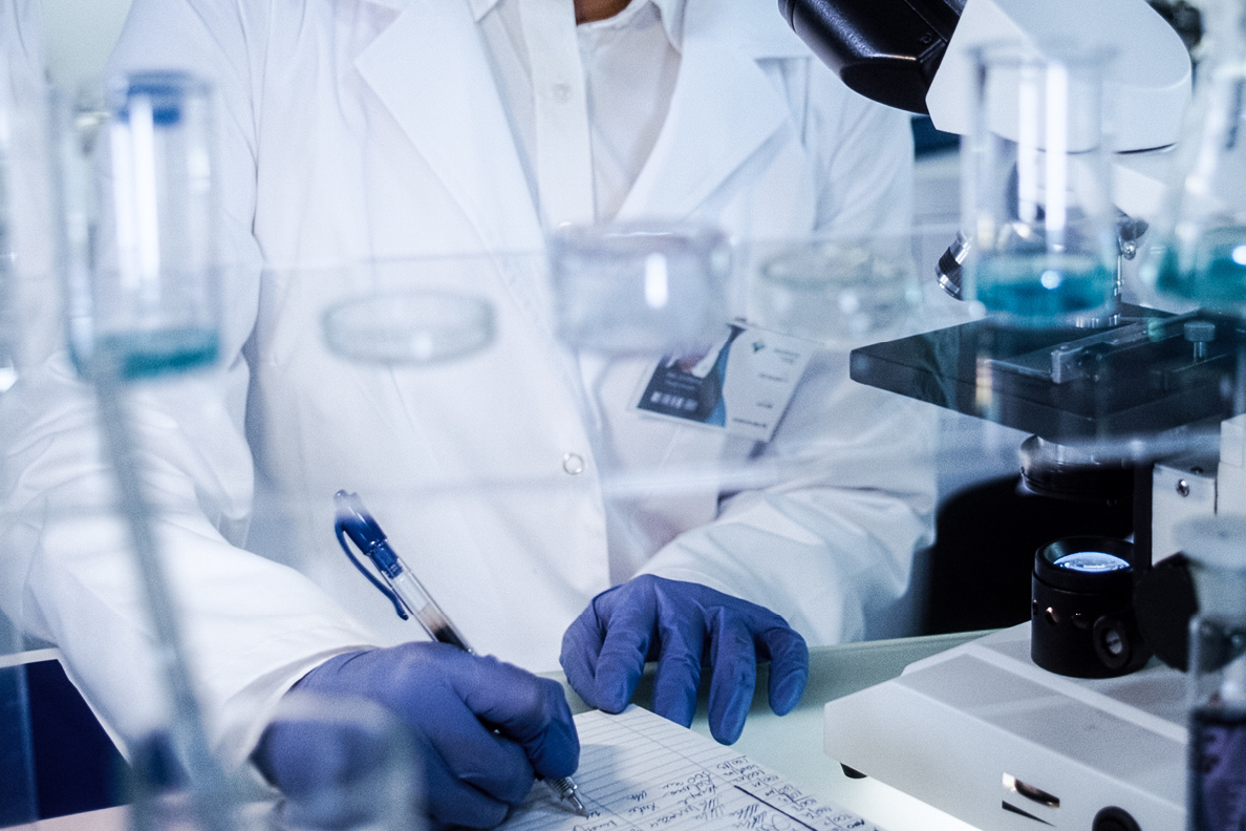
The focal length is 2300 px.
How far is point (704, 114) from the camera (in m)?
1.133
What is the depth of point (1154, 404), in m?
0.769
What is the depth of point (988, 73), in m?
0.749
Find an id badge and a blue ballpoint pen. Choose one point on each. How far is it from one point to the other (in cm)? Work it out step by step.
Id badge: at (729, 384), depth ≈ 97.9 cm
Blue ballpoint pen: at (412, 596), depth ≈ 90.0 cm
Difference in the image plane ≈ 14.5 cm
Depth difference = 97.9 - 90.0 = 7.9 cm
Distance = √(difference in the image plane² + depth difference²) = √(14.5² + 7.9²) = 16.5 cm
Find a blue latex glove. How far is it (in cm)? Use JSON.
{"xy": [682, 653], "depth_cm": 89.4}
